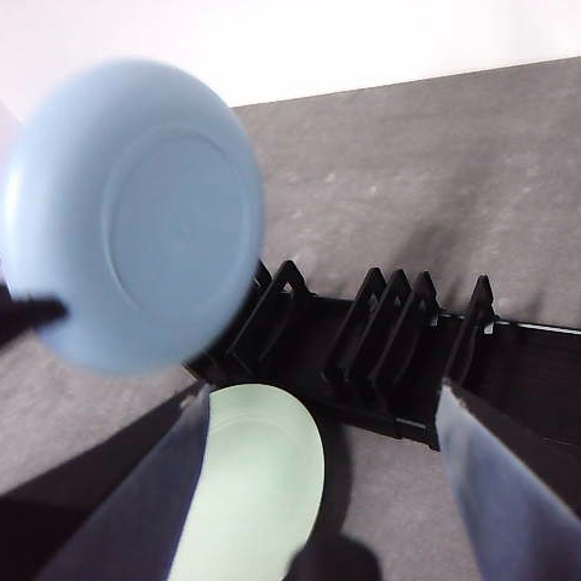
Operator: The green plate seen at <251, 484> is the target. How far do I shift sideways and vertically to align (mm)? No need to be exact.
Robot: left 62 / down 247
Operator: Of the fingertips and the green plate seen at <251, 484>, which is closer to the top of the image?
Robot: the fingertips
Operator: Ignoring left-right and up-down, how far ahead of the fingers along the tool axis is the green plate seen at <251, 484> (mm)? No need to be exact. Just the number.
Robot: 252
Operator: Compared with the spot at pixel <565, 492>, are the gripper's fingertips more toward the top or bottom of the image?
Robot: top
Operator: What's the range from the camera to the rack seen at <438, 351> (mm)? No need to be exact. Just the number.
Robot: 448
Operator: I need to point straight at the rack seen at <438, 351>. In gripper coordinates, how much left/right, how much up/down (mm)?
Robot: right 94 / down 138
